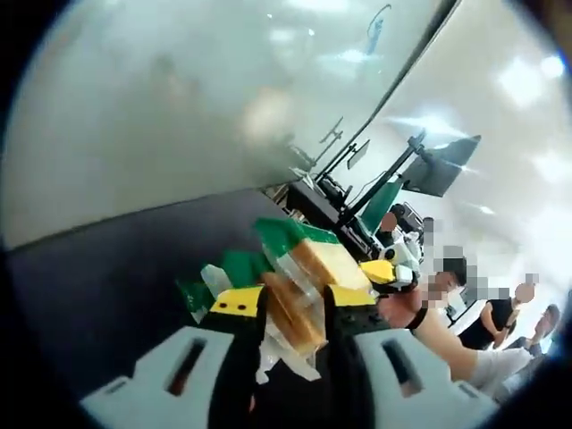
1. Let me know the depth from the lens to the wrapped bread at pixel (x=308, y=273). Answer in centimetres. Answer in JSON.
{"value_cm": 12.9}
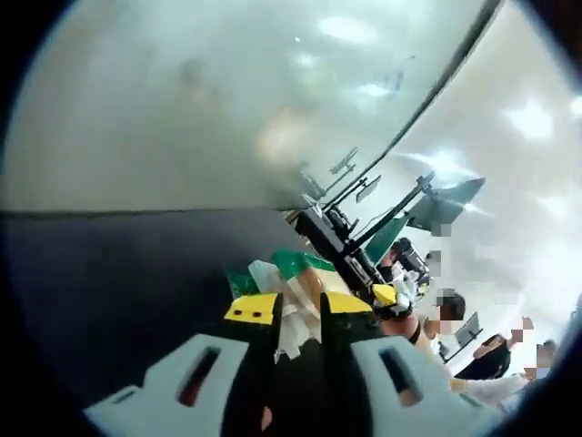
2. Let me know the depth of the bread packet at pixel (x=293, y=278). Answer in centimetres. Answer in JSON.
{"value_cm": 18.3}
